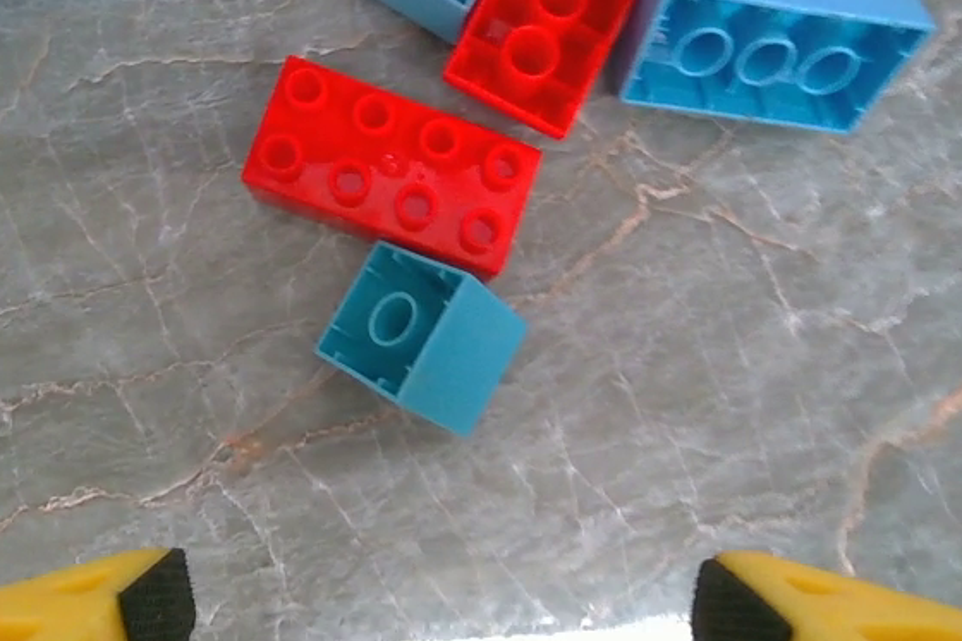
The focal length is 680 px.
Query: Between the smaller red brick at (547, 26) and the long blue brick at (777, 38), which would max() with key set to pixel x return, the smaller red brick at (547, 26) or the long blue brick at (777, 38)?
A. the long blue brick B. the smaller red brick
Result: A. the long blue brick
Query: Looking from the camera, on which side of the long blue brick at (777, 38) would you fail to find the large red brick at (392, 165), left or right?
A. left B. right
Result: B. right
